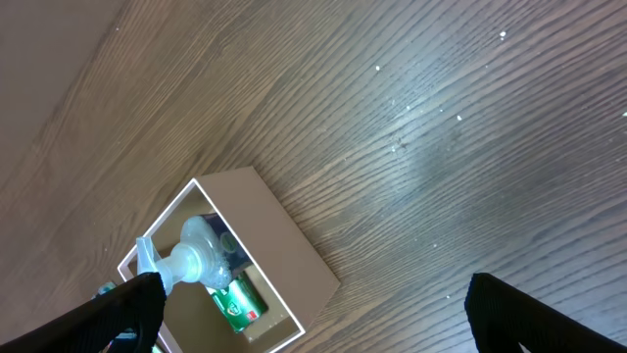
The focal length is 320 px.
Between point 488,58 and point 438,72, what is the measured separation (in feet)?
0.143

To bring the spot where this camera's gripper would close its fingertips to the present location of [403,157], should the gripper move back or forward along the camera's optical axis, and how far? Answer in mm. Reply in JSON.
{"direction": "forward", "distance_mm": 238}

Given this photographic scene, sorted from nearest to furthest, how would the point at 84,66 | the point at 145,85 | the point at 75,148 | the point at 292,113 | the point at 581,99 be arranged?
the point at 581,99, the point at 292,113, the point at 145,85, the point at 84,66, the point at 75,148

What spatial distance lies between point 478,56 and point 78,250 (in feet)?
2.380

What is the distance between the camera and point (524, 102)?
28.3 cm

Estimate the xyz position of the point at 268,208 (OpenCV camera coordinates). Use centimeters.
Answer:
(-4.9, 3.9, 37.6)

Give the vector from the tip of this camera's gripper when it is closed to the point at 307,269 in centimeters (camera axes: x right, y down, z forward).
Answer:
(-0.4, 6.9, 25.7)

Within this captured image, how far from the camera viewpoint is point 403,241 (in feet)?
1.132

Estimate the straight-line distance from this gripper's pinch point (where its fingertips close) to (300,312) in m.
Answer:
0.226

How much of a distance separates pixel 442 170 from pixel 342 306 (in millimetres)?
202

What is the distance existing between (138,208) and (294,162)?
0.989ft

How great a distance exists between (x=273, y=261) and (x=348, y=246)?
0.096 metres

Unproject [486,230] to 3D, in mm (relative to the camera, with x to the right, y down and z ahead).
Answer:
(172, 55, 310)

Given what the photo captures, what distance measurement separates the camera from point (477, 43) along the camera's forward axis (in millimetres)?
291

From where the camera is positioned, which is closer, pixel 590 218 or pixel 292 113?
pixel 590 218

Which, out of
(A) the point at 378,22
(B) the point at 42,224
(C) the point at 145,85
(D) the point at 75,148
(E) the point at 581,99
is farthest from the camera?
(B) the point at 42,224

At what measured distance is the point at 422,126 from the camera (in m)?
0.321

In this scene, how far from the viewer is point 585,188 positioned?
0.273 m

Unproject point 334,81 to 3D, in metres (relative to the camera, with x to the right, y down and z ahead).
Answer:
(0.026, -0.104, 0.353)

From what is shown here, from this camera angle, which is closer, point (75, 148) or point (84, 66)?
point (84, 66)

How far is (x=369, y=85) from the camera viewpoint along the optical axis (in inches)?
13.27

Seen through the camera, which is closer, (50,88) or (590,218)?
(590,218)

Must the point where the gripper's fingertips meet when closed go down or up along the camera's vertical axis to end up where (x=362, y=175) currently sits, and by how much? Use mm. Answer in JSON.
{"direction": "up", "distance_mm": 35}

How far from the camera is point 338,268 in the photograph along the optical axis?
382 millimetres

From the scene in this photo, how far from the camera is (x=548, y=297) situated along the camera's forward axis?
296mm

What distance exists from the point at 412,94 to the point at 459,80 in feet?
0.145

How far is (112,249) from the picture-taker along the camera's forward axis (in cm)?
56.2
